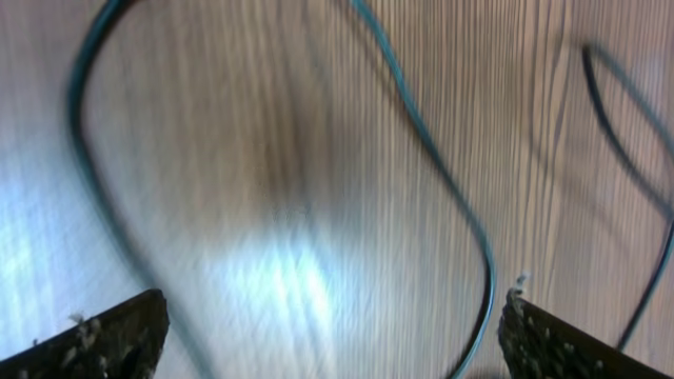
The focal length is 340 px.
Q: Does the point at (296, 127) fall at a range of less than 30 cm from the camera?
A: yep
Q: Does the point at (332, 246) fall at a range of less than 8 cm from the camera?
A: nope
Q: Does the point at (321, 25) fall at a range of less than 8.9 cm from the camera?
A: nope
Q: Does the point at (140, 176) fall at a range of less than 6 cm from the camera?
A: nope
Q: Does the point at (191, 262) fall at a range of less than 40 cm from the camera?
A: yep
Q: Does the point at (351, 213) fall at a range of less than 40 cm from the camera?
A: yep
